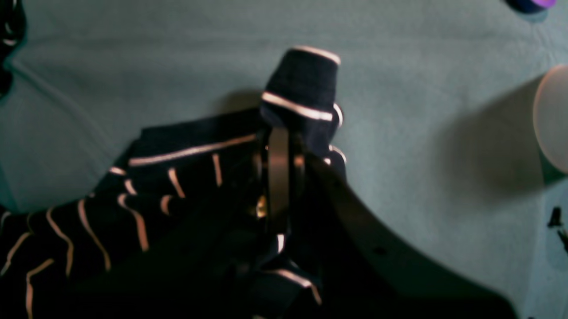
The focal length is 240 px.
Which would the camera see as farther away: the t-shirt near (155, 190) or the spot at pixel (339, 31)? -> spot at pixel (339, 31)
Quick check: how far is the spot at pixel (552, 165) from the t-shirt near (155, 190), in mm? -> 271
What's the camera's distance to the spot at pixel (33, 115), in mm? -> 154
